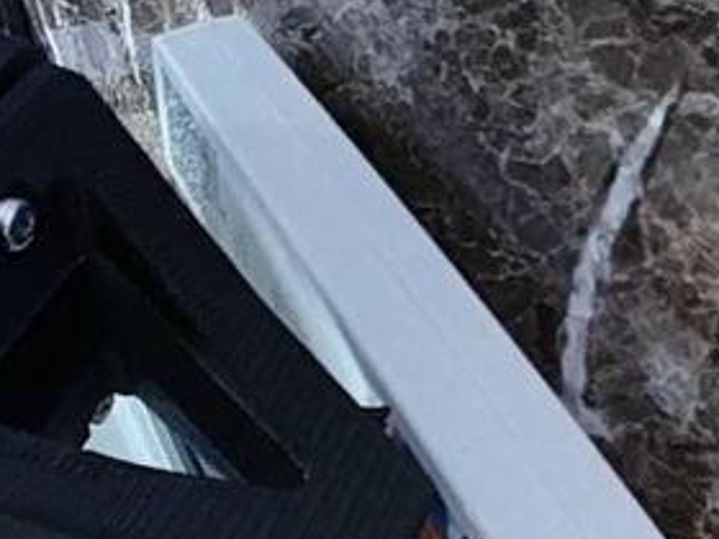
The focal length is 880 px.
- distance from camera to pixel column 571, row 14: 10.0cm
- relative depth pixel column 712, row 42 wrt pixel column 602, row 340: -2.6cm
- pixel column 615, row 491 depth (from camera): 10.2cm
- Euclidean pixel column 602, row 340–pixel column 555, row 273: 1.1cm
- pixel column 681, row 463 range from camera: 10.1cm
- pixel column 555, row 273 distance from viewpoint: 11.4cm
